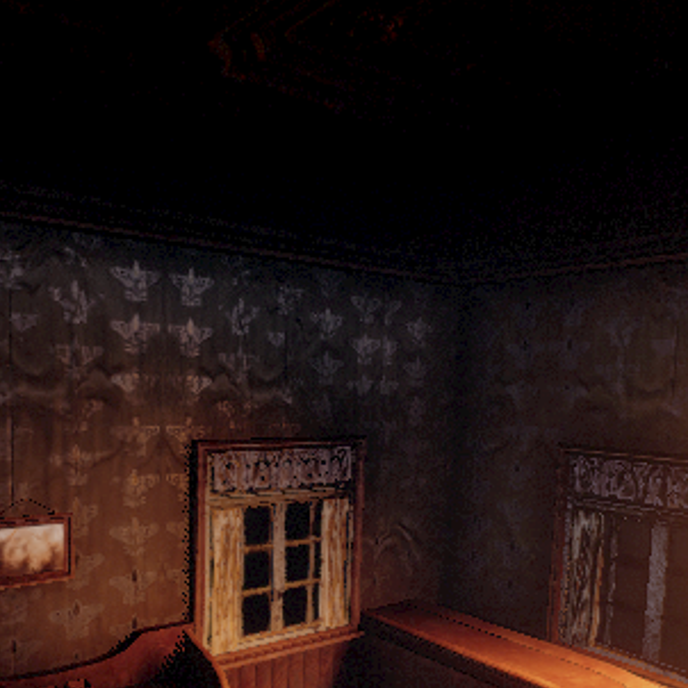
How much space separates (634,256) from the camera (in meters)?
5.53

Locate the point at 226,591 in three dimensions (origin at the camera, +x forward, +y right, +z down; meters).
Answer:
(4.99, -0.85, 1.78)

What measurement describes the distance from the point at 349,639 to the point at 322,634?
26 centimetres

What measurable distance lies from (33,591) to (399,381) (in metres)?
3.38

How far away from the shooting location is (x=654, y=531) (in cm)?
525

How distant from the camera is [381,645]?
5.66m

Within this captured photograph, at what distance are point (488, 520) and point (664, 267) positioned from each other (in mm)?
2410

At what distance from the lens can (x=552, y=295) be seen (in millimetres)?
6055

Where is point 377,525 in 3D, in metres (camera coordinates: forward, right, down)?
(6.05, 0.27, 1.55)

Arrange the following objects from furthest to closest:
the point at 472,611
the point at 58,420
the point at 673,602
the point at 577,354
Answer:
1. the point at 673,602
2. the point at 472,611
3. the point at 577,354
4. the point at 58,420

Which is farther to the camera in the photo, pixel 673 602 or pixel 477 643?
pixel 673 602

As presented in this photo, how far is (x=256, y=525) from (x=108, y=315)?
24.6 feet

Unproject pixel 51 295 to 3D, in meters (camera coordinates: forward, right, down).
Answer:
(4.33, -1.76, -0.28)

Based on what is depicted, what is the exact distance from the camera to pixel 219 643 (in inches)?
194

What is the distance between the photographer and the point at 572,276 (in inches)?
234

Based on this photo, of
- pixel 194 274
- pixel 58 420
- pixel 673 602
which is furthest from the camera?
pixel 673 602

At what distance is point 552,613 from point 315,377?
8.69 ft

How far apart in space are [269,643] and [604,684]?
2333mm

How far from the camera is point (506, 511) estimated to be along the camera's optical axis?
6175 mm

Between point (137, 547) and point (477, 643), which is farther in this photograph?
point (477, 643)

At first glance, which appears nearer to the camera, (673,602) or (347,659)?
(347,659)

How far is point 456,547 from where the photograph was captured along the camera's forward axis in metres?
6.54

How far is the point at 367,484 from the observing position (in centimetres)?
600
